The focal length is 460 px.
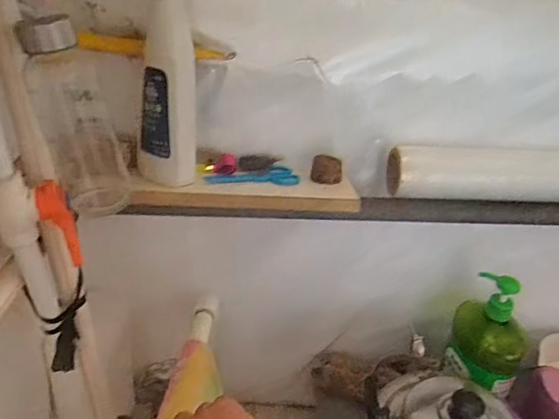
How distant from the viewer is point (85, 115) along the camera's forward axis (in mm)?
414

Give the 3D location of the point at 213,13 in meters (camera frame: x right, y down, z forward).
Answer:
(-0.076, -0.227, 0.544)

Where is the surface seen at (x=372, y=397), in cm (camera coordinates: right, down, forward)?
(11.9, 24.0, 58.6)

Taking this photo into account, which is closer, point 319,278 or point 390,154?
point 390,154

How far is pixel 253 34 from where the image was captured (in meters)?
0.557

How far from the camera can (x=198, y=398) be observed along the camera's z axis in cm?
56.8

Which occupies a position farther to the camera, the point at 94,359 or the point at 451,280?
the point at 451,280

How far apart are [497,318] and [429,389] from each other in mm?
156

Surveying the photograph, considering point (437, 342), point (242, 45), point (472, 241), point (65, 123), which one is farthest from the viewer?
point (437, 342)

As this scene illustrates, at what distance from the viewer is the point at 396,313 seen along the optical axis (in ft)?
2.699

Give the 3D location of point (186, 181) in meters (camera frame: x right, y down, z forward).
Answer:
(-0.110, -0.033, 0.557)

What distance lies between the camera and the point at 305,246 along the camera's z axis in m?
0.805

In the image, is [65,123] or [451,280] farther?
[451,280]

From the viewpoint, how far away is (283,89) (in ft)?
1.941

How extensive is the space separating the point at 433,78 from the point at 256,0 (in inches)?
9.42

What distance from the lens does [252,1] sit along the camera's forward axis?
543 millimetres

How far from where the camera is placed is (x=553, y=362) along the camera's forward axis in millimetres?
827

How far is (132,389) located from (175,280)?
0.195 m

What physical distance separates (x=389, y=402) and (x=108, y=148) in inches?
19.15

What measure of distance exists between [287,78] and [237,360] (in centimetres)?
53.5

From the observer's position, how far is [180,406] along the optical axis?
54.7 cm

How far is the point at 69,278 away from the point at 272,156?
0.282m

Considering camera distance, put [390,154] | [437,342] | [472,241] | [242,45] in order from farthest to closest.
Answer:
[437,342] > [472,241] > [390,154] > [242,45]
